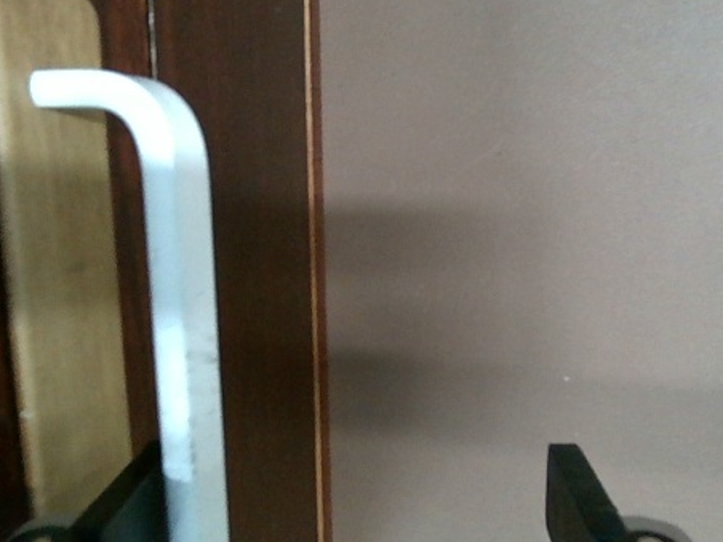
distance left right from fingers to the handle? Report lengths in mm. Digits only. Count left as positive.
+35

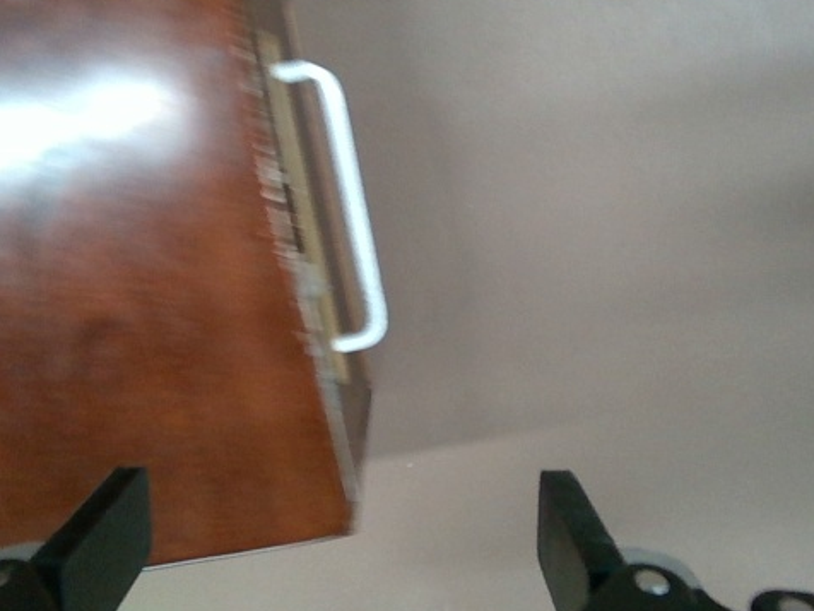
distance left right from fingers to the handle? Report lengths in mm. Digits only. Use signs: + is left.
+40

